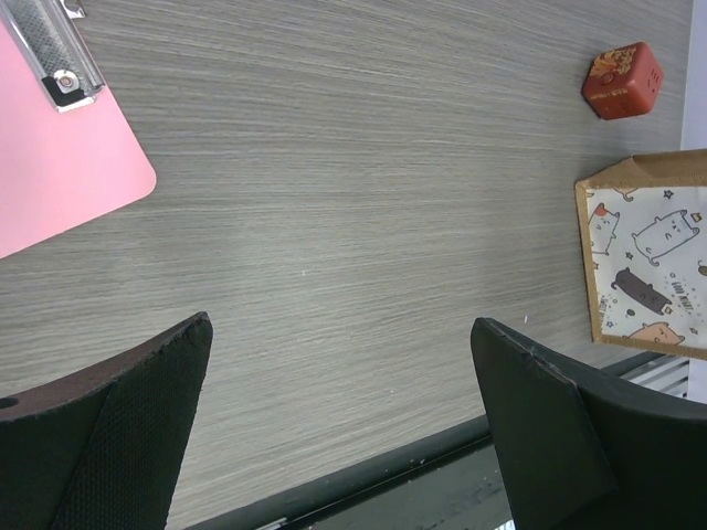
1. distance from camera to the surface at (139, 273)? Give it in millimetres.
272
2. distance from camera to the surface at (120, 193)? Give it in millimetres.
259
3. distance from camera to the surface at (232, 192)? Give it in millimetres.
297
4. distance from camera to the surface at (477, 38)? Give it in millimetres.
404
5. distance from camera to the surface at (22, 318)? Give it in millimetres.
242
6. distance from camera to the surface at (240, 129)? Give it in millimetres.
295
